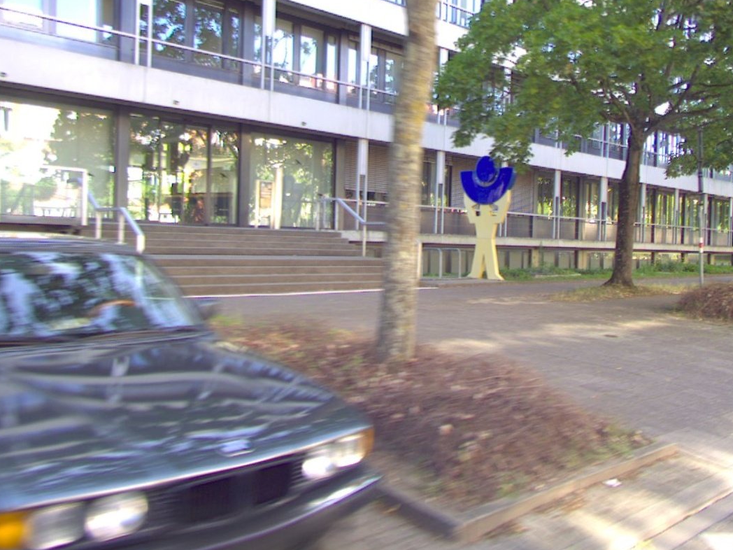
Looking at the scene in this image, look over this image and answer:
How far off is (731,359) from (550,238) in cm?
2090

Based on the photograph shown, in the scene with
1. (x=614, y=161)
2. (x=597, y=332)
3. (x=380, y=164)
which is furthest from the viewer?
(x=614, y=161)

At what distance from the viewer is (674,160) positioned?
21679mm

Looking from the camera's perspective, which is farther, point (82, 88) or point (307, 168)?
point (307, 168)

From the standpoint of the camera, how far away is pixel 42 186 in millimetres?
17310

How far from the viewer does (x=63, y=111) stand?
17.5m

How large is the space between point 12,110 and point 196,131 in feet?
20.4

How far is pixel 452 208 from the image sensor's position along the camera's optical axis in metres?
27.1

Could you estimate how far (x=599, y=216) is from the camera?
32.0 metres

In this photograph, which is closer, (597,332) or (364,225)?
(597,332)

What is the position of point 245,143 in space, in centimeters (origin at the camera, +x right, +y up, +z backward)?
(-360, 377, -2059)

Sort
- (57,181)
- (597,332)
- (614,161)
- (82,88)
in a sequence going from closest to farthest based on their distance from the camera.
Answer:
(597,332), (82,88), (57,181), (614,161)

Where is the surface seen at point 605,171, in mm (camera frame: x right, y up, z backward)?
(10948, 4611, -31924)

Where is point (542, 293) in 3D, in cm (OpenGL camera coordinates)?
(401, -40, -1595)

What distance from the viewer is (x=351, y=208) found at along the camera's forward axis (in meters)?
23.5

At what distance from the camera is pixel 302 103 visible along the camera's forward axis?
2039 cm

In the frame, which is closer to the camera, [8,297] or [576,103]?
[8,297]

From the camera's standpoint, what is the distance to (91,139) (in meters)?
18.0

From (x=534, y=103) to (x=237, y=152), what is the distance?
1108 centimetres

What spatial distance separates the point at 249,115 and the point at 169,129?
3.97 meters

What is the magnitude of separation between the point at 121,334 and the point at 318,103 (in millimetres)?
18059

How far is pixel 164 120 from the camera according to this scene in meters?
19.8

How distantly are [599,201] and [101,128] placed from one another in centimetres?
2490
